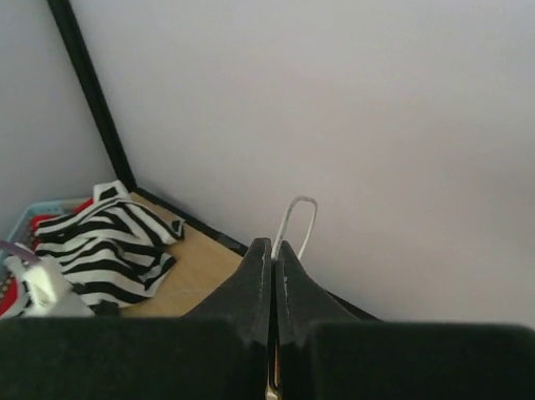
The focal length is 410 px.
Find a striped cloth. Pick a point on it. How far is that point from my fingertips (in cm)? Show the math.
Where the fingertips would meet: pixel (269, 250), depth: about 14.9 cm
Striped cloth: pixel (108, 247), depth: about 71.8 cm
Forward = object depth - fingertip depth = 71.8 - 14.9 = 56.9 cm
Right of the fingertips: about -30.3 cm
Down from the fingertips: about 6.5 cm
Straight-line distance = sqrt(forward^2 + right^2 + down^2) = sqrt(56.9^2 + (-30.3)^2 + 6.5^2) = 64.8 cm
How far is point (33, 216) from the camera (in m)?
0.837
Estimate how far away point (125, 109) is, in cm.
85.2
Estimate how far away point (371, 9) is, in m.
0.411
